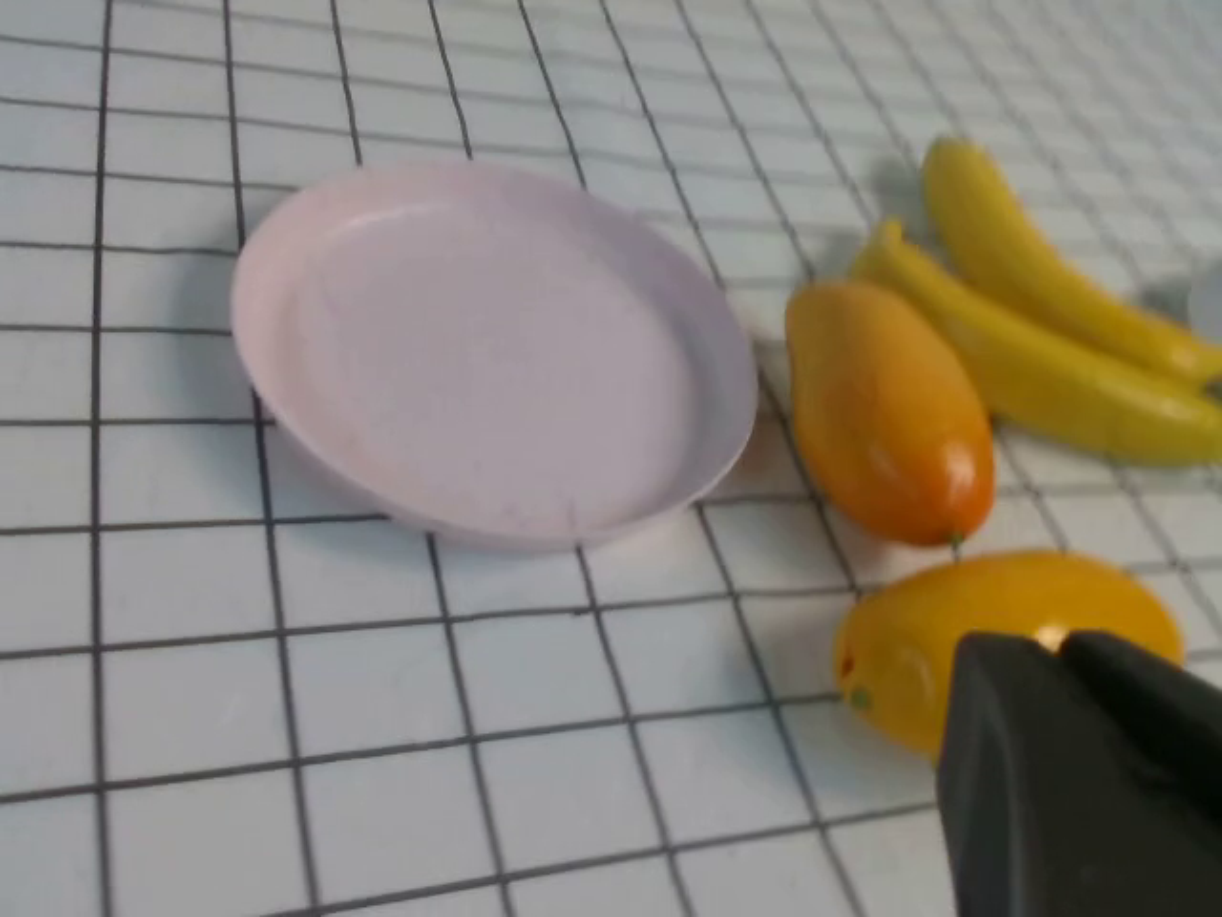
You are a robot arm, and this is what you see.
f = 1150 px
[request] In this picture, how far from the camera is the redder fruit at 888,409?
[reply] 365 mm
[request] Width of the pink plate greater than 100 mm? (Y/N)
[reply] Y
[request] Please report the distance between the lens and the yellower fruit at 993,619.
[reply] 318 mm
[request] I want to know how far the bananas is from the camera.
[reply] 433 mm
